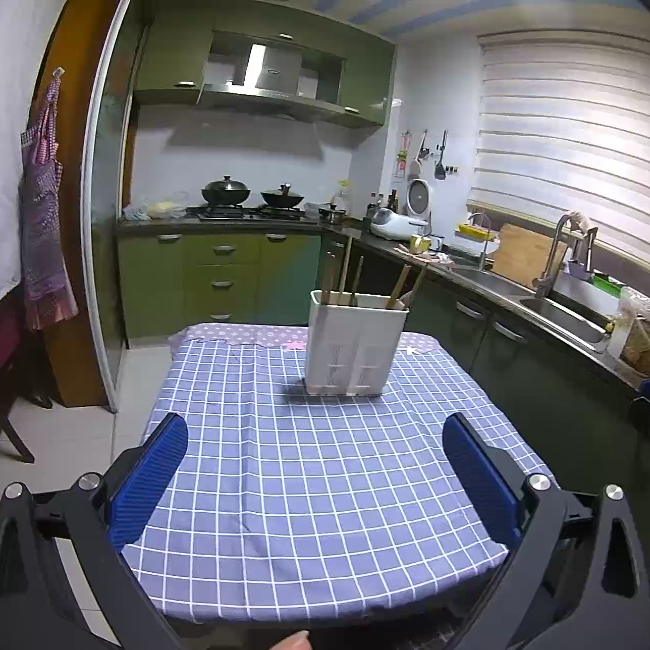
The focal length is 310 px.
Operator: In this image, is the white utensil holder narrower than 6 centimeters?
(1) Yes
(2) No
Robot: (2) No
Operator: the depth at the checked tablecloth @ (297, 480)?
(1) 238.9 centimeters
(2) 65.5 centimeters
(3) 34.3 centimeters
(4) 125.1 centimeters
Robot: (3) 34.3 centimeters
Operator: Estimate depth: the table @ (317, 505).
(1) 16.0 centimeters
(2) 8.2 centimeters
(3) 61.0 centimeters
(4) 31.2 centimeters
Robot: (4) 31.2 centimeters
